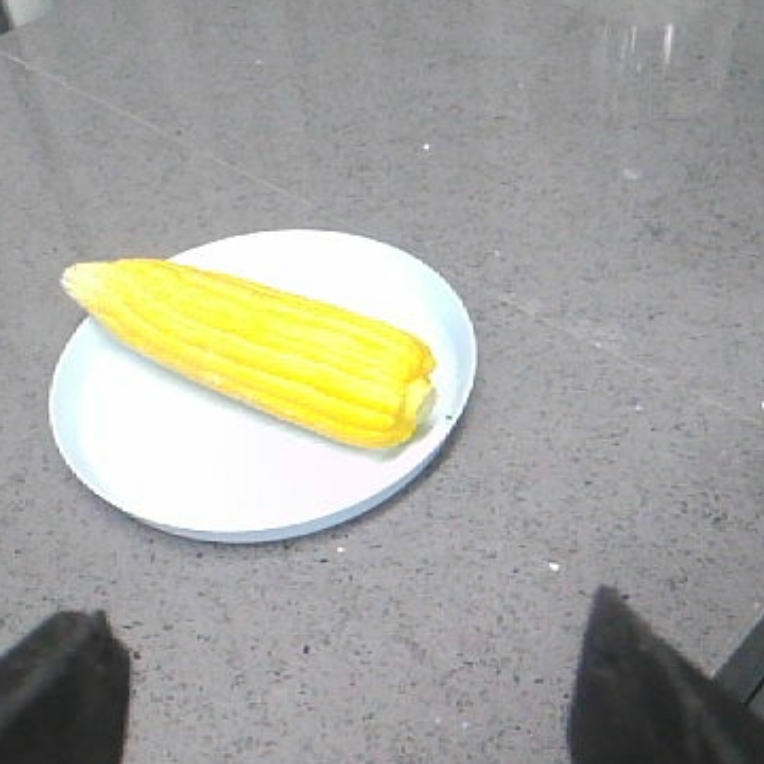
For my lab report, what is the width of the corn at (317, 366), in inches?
1.9in
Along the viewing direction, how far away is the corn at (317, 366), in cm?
40.5cm
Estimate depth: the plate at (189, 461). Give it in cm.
43.1cm
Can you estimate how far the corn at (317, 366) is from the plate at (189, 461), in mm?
70mm
